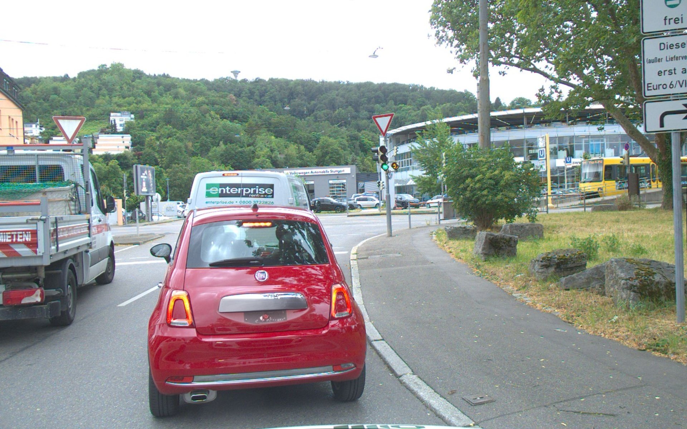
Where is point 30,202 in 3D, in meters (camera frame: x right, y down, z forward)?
(-4.33, -0.11, 7.85)

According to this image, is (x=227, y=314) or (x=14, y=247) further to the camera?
(x=14, y=247)

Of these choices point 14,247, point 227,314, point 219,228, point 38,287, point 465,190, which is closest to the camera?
point 227,314

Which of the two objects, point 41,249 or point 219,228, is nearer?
point 219,228

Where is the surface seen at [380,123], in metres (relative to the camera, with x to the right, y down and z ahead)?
(1.09, -2.86, 19.80)

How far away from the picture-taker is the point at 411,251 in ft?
45.7

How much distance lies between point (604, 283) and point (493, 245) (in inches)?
127

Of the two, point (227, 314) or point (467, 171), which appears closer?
point (227, 314)

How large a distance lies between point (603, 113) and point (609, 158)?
42342 millimetres

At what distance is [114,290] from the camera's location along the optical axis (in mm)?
10146

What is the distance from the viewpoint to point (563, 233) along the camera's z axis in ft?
55.6

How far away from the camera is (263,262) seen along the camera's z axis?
6.18 metres

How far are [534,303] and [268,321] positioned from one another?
15.7 ft

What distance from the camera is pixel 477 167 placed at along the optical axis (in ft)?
60.8

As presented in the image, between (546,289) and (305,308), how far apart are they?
5290mm

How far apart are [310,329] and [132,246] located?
55.2ft

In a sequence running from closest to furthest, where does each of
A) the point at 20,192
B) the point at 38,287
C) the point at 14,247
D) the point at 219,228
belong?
the point at 219,228 < the point at 14,247 < the point at 38,287 < the point at 20,192

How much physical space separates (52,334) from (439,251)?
351 inches

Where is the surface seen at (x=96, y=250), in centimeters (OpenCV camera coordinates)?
(-410, 62, 938)

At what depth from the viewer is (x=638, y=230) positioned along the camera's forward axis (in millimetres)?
16042

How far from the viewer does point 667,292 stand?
21.3 ft

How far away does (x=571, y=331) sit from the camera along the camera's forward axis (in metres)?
6.18

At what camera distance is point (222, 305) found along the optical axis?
398 cm
